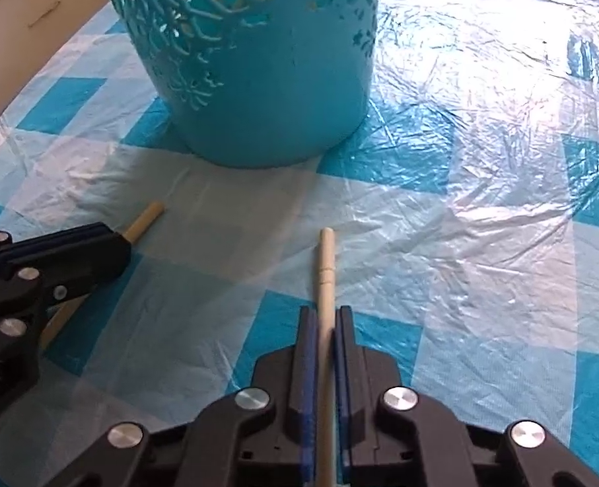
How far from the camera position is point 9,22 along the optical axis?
2.675 ft

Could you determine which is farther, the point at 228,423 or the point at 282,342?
the point at 282,342

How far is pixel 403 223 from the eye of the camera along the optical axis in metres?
0.150

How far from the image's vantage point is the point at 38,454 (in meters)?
0.113

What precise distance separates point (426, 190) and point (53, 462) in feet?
0.589

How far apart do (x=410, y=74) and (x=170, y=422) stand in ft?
0.648

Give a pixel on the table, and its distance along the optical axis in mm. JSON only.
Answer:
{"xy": [591, 189], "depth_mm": 145}

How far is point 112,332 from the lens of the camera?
139mm

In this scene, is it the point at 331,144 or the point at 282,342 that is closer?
the point at 282,342

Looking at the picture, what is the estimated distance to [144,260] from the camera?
156 millimetres

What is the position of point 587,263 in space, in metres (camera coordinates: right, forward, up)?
(0.110, 0.127, -0.009)

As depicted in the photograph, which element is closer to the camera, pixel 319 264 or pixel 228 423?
pixel 228 423

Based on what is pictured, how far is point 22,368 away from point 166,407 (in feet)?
0.168

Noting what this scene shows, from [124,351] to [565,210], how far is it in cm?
18.1

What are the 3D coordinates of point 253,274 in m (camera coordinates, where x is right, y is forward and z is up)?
(-0.017, 0.147, -0.011)

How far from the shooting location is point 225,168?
17.8cm

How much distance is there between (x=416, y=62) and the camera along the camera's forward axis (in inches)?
8.09

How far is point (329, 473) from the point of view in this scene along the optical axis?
10.2cm
